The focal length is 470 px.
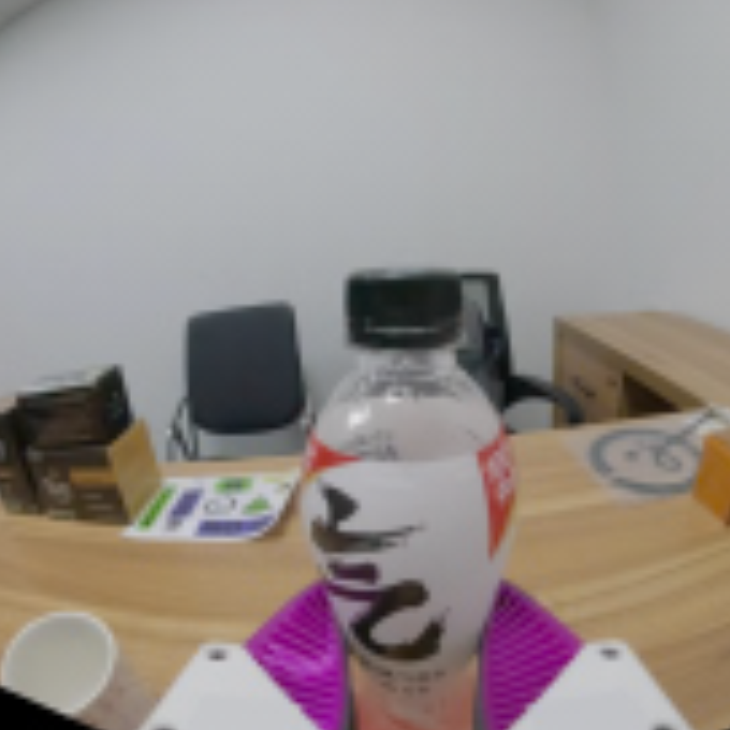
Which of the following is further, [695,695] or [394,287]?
[695,695]

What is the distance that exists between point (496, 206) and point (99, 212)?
1.52 meters

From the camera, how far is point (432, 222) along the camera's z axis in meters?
1.60

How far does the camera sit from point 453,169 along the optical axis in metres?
1.54

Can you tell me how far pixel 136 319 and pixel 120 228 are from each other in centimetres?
36.5

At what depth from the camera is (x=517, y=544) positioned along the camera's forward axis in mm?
383

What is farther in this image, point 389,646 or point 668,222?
point 668,222

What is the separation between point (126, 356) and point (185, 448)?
52.9 centimetres

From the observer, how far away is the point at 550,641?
9.0cm

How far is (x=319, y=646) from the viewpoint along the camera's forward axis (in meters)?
0.10

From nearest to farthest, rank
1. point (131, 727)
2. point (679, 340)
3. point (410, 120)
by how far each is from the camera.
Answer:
point (131, 727) → point (679, 340) → point (410, 120)

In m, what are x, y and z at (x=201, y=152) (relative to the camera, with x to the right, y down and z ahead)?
(-0.613, -0.777, 1.520)

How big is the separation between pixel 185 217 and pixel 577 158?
57.74 inches

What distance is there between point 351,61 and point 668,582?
68.77 inches

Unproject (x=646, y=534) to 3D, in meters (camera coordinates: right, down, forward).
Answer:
(0.258, 0.155, 0.357)

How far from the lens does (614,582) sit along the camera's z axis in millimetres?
309

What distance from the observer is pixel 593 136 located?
149.7cm

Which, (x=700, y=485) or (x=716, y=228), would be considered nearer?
(x=700, y=485)

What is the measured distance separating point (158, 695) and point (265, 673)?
0.872ft

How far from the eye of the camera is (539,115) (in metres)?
1.48

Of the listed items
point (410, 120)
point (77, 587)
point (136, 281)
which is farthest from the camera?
point (136, 281)

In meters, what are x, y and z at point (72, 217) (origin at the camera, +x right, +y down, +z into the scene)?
(-1.202, -0.612, 1.556)

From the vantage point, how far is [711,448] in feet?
1.19
